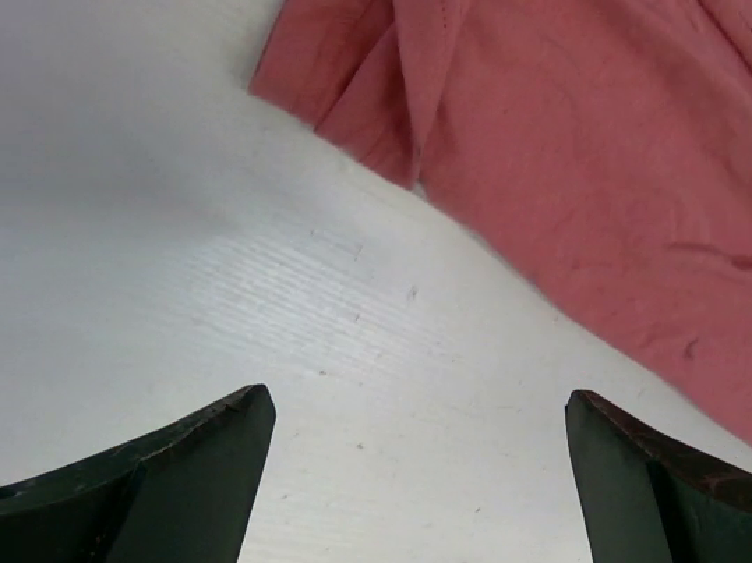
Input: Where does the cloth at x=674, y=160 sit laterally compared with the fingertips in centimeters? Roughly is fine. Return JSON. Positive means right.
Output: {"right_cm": 11}
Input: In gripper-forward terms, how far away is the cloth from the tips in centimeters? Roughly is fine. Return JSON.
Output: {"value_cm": 14}
